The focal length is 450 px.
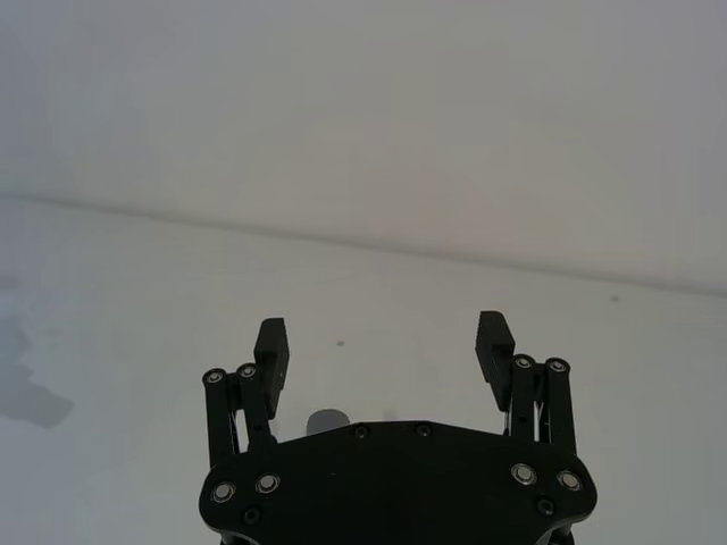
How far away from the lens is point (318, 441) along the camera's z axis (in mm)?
112

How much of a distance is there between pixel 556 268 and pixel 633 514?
0.23m

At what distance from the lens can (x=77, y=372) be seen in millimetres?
317

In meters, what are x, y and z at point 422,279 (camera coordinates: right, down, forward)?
(0.052, 0.007, 0.413)

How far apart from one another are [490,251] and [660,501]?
0.802 feet

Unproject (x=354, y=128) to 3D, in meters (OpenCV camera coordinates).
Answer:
(-0.010, -0.128, 0.399)

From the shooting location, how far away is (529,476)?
0.10 metres

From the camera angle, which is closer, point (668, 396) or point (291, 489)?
point (291, 489)

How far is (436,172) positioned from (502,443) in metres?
0.32

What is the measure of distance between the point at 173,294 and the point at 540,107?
34.4 centimetres

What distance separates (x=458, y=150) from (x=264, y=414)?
0.31m

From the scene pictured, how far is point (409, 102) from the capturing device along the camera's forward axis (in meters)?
0.37

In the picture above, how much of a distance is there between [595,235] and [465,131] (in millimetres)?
150

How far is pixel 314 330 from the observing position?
35.6 cm

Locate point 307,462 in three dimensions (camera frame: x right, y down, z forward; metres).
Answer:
(-0.014, 0.046, 0.107)

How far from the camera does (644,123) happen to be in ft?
1.10

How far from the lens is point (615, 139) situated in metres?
0.35

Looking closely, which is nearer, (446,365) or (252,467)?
(252,467)

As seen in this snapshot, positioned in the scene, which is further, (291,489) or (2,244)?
(2,244)

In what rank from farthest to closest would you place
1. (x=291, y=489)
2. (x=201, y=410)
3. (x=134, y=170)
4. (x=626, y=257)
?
1. (x=134, y=170)
2. (x=626, y=257)
3. (x=201, y=410)
4. (x=291, y=489)

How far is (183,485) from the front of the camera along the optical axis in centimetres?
25.1

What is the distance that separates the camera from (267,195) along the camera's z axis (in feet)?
1.53

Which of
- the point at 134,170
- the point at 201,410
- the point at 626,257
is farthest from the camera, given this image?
the point at 134,170
